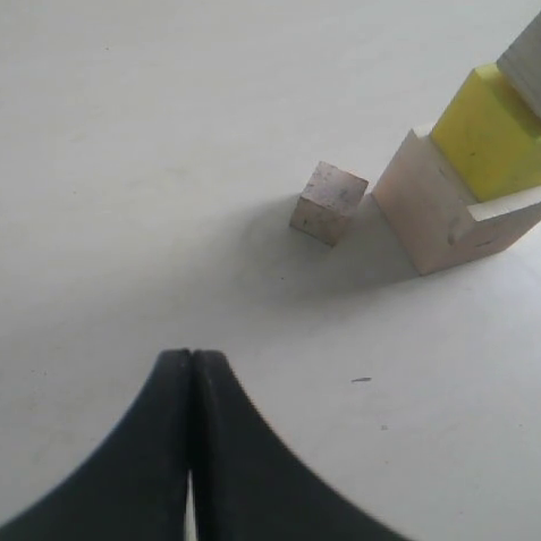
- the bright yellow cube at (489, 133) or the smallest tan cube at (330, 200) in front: bright yellow cube
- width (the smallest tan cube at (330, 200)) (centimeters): 4
